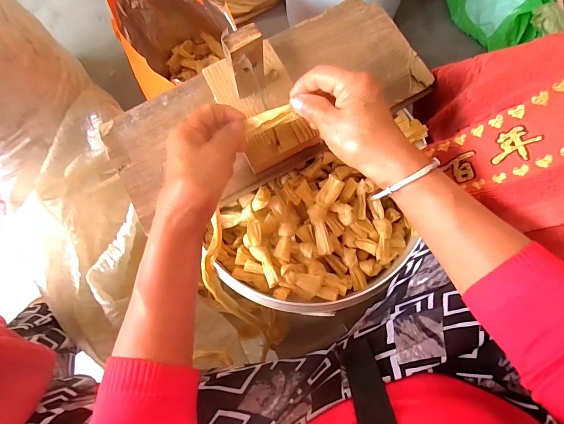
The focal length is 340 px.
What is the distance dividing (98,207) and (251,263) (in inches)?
11.53

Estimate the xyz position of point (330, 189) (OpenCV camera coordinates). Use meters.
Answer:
(0.055, -0.026, 0.395)

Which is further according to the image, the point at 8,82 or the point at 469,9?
the point at 469,9

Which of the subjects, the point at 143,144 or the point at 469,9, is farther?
the point at 469,9

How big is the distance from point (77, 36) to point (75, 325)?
735mm

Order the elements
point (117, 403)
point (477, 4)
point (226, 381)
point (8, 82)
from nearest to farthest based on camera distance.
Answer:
point (117, 403)
point (226, 381)
point (8, 82)
point (477, 4)

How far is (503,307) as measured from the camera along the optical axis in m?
0.266

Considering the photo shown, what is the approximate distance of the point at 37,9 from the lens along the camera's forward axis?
864 millimetres

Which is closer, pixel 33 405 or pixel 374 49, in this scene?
pixel 33 405

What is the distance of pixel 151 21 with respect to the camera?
646 mm

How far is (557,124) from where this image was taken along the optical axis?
0.905ft

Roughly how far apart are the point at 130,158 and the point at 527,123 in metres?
0.409

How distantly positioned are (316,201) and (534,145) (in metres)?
0.209

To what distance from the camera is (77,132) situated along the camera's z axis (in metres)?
0.596

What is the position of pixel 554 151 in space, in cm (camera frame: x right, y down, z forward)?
(22.1, -4.9, 27.9)

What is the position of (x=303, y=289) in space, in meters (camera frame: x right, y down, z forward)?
(0.025, 0.089, 0.395)

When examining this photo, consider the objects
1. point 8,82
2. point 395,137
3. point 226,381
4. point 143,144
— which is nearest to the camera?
point 395,137

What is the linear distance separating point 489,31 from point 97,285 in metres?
0.838

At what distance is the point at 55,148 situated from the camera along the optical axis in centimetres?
58.3

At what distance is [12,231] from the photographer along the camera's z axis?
2.480 ft

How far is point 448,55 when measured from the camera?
74.9 centimetres

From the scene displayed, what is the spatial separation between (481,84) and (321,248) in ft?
0.757

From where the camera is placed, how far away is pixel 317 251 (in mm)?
401
